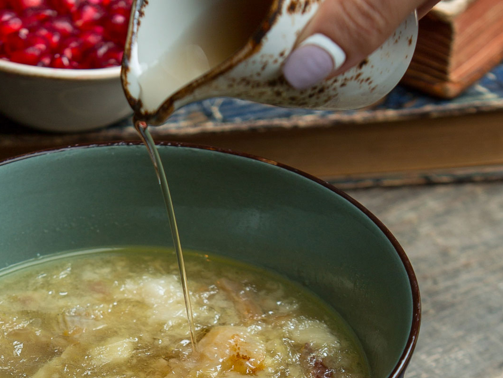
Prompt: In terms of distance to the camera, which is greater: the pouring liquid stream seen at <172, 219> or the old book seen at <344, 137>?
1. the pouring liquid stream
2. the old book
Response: 2. the old book

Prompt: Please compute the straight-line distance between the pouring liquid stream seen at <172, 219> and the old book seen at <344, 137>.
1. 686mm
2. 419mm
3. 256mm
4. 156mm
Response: 4. 156mm

